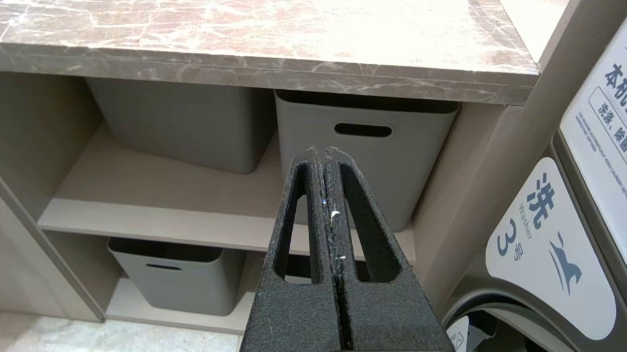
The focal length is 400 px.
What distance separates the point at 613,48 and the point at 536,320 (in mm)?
223

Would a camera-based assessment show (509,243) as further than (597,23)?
Yes

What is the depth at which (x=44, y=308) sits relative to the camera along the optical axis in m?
1.014

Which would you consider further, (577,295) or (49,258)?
(49,258)

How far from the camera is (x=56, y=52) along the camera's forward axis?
407 mm

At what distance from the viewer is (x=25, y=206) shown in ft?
2.330

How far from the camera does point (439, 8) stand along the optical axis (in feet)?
1.583

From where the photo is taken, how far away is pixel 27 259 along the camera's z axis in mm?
820

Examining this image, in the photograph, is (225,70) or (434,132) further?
(434,132)

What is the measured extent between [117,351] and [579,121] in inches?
44.25

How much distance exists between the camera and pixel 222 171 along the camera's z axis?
868mm

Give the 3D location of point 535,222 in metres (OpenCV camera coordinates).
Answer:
(0.193, 0.041, 0.363)

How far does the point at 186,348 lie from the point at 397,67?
0.952m

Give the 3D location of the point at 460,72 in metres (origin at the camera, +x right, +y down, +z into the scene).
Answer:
(0.141, -0.101, 0.397)

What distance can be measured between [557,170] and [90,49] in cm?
45.1

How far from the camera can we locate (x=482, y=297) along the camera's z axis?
1.494 feet

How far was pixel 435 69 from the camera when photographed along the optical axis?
397 mm
